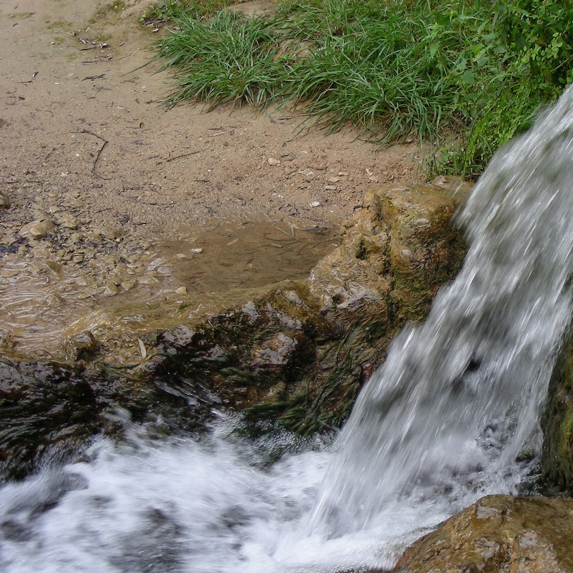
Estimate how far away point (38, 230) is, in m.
3.48
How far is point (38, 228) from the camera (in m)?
3.48
